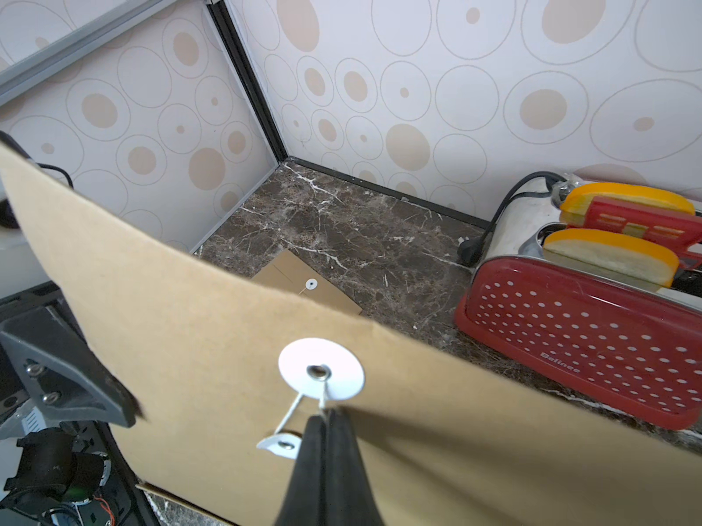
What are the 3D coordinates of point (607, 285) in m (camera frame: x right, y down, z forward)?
(0.249, 0.020, 0.309)

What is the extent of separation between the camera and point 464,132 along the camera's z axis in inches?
21.30

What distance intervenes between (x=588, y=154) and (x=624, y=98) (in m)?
0.080

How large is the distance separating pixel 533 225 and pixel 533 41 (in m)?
0.226

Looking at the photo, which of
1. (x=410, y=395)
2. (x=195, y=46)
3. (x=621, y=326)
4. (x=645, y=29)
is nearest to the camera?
(x=410, y=395)

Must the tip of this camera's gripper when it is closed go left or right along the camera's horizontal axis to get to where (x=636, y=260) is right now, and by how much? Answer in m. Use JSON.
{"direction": "right", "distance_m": 0.268}

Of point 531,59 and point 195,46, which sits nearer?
point 531,59

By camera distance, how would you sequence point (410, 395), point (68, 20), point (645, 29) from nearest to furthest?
point (410, 395), point (645, 29), point (68, 20)

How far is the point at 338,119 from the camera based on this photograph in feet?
2.281

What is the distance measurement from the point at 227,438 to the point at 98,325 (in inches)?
2.94

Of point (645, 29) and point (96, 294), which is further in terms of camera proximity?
point (645, 29)

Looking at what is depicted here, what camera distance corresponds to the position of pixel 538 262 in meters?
0.338

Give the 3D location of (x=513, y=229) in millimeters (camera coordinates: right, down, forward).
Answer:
(200, -39, 382)

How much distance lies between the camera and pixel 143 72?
576 millimetres

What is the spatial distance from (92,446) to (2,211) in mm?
600

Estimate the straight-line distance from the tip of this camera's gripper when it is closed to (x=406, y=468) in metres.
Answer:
0.030

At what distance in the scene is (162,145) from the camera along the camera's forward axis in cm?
65.0

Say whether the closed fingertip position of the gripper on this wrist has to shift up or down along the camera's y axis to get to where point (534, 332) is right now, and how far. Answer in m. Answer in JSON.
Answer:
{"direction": "down", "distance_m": 0.033}

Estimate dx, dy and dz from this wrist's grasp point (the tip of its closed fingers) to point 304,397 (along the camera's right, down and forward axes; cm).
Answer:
(-0.9, -0.8, 0.3)

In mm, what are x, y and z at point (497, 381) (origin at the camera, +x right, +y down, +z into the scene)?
(33, 25, 70)

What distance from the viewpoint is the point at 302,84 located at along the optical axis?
679 mm

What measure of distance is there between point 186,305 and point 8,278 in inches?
6.06

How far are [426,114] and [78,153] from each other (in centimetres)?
67.5

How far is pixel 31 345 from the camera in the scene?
5.39 inches

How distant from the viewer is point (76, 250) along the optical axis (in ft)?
0.288

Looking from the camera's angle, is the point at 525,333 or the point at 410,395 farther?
the point at 525,333

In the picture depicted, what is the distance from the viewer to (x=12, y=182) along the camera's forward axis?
0.083 meters
